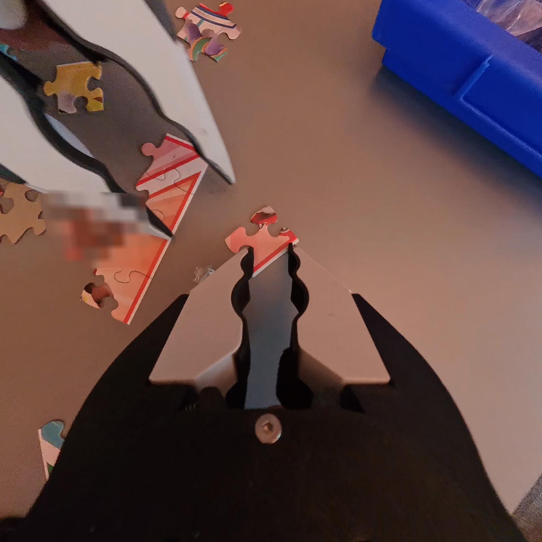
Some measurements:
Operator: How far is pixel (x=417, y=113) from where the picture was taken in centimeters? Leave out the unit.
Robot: 16.2
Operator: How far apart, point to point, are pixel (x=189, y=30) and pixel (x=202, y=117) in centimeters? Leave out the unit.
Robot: 13.0
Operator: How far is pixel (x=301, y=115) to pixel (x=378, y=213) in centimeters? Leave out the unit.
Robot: 9.0
